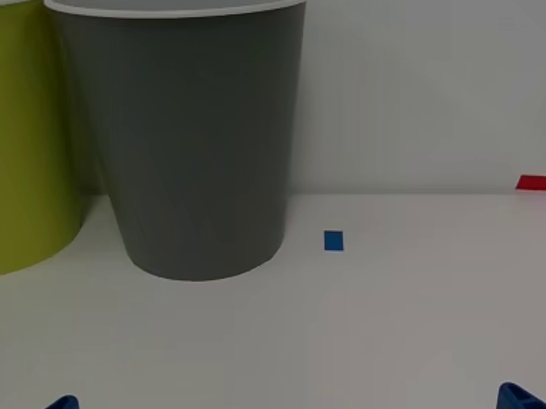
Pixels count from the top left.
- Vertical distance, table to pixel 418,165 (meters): 0.031
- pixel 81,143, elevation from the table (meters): 0.067
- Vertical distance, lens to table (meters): 0.293
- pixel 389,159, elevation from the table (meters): 0.037
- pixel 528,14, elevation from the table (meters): 0.192
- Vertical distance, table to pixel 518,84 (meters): 0.123
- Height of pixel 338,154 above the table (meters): 0.044
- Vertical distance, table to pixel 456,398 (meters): 0.000
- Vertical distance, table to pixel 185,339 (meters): 0.000
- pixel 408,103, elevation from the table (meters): 0.102
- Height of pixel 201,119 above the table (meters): 0.152
